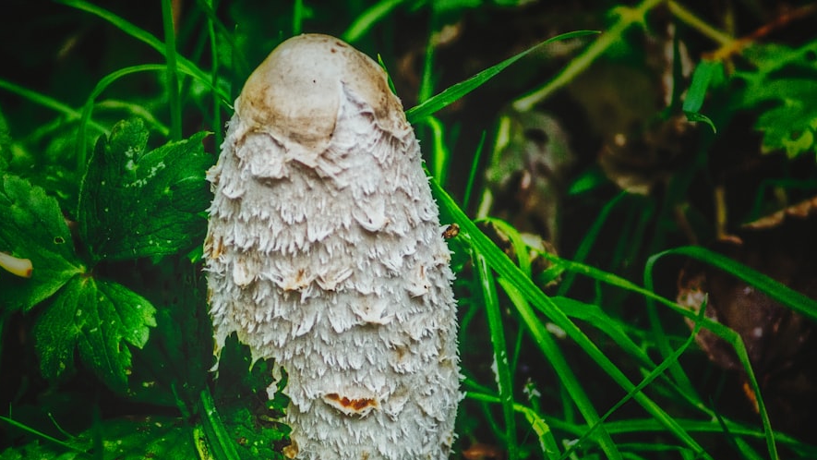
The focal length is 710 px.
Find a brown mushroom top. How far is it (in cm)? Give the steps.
Position in the image: (314, 90)
Edges: (240, 95), (386, 86)
Apparent span = sqrt((386 - 240)^2 + (95 - 86)^2) = 146 px
Real span: about 2.9 cm
Depth = focal length * real span / apparent span = 710 * 2.9 / 146 = 14.1 cm
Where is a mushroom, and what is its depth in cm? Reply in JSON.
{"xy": [338, 282], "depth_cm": 14.7}
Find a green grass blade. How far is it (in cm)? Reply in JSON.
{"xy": [535, 324], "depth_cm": 18.3}
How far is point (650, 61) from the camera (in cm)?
23.7
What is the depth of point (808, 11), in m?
0.244
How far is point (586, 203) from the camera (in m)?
0.238
